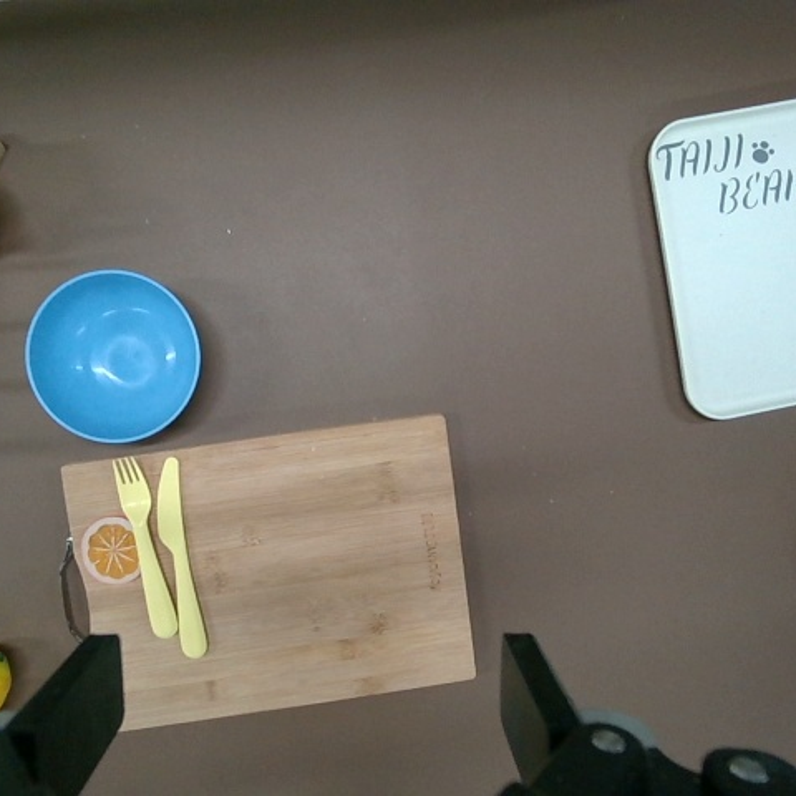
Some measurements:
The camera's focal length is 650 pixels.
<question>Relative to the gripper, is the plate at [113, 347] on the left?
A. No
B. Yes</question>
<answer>B.</answer>
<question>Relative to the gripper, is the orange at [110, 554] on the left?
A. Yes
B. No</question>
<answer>A.</answer>
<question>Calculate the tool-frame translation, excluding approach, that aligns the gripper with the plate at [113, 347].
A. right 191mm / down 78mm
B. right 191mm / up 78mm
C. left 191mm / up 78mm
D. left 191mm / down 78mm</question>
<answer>C.</answer>
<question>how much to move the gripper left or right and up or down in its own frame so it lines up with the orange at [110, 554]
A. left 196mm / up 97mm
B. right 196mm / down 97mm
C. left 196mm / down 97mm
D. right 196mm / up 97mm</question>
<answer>C.</answer>
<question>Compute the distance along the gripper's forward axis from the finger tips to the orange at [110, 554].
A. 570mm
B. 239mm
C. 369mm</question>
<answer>C.</answer>
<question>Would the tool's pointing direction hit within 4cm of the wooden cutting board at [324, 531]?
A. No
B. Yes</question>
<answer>A.</answer>
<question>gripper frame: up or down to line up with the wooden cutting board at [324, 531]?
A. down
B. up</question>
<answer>A.</answer>
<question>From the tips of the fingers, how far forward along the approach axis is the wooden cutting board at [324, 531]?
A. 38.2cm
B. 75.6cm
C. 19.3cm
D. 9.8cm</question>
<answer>A.</answer>
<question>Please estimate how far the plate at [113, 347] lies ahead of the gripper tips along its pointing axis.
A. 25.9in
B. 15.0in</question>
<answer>B.</answer>
